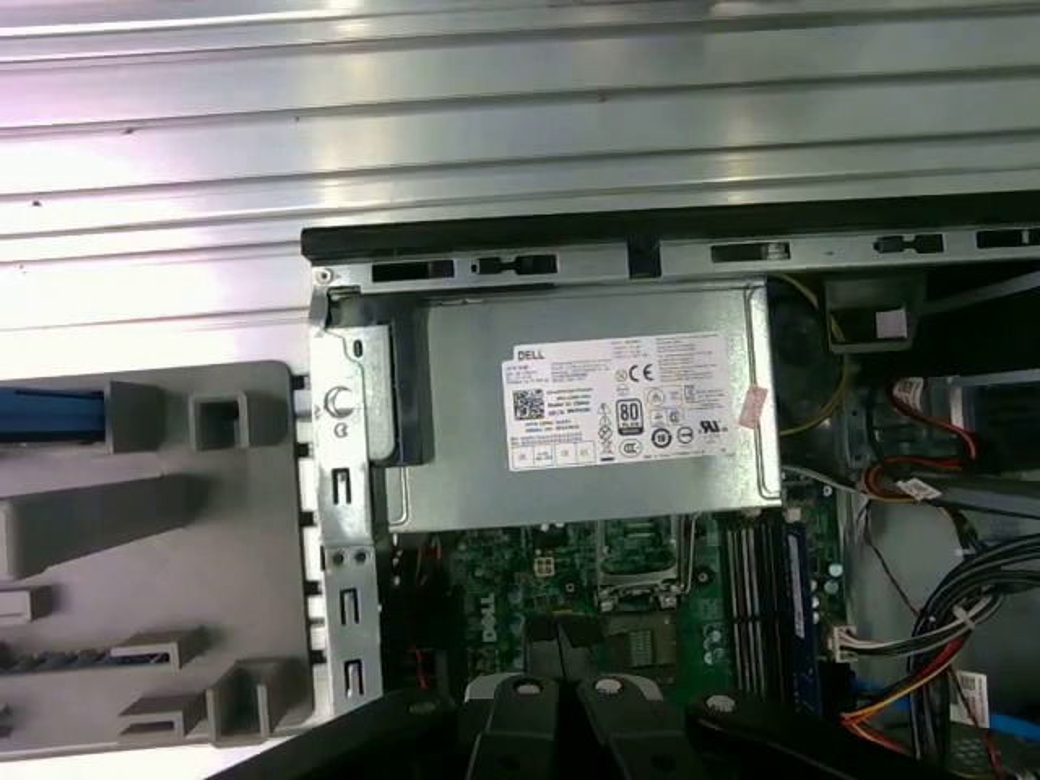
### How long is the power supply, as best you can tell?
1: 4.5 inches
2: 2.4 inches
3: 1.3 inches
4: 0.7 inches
1

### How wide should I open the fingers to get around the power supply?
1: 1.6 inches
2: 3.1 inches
2

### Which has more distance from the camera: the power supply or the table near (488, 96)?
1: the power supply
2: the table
2

